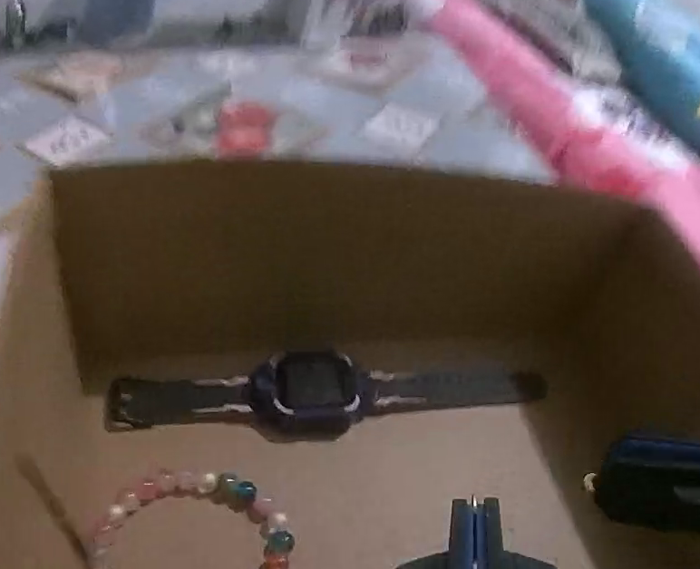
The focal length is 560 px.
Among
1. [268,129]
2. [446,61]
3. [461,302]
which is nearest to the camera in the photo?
[461,302]

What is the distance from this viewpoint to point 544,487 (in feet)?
0.854

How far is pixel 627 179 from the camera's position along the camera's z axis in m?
0.487

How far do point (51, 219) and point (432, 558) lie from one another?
18.8 centimetres

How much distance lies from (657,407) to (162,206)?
267 mm

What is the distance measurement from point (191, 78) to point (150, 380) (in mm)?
362

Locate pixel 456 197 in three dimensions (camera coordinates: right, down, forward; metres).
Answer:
(0.047, -0.040, 0.249)

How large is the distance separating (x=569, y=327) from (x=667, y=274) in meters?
0.088

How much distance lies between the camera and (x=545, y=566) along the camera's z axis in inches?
3.33

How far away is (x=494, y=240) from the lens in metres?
0.271

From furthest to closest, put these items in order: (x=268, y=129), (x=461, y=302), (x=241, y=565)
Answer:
(x=268, y=129) > (x=461, y=302) > (x=241, y=565)

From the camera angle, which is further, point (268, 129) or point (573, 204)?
point (268, 129)

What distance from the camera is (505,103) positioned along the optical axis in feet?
1.951

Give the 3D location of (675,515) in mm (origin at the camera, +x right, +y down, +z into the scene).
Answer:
(82, 58, 114)

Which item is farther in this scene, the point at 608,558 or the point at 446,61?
the point at 446,61

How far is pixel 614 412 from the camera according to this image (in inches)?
11.71

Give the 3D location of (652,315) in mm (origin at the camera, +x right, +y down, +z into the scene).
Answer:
(163, 13, 270)

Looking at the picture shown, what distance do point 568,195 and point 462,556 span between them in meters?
0.212

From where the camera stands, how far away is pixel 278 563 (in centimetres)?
21.0

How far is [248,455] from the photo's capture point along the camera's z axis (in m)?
0.245

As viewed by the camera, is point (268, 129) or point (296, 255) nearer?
point (296, 255)

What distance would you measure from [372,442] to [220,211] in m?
0.130

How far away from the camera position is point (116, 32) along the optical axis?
69.47 inches
